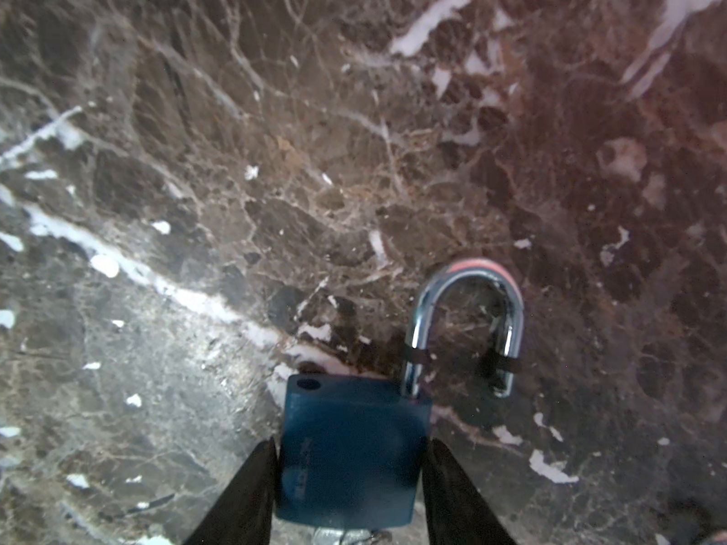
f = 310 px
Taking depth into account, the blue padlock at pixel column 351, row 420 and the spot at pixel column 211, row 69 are 10 centimeters apart.
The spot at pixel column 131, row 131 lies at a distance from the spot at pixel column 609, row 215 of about 15 centimeters.
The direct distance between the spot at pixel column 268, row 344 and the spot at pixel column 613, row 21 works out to 14 centimeters.
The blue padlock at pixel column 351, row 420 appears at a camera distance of 8 centimeters.
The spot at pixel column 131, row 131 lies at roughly 9 centimeters from the camera.
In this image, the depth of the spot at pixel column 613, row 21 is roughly 10 centimeters.
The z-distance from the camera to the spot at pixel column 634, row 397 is 11 centimeters.
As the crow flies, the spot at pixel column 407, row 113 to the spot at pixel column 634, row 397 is 12 centimeters.
